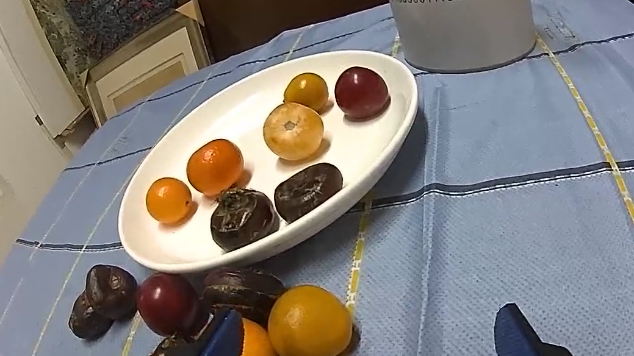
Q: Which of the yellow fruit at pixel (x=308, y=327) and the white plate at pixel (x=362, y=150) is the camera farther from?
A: The white plate
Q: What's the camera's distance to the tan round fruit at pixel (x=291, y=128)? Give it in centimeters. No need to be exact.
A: 25 cm
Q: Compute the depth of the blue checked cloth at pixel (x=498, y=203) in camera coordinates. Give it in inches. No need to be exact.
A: 8 in
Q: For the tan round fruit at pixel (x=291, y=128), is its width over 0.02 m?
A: Yep
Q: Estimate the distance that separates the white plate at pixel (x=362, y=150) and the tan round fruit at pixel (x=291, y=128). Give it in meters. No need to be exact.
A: 0.05 m
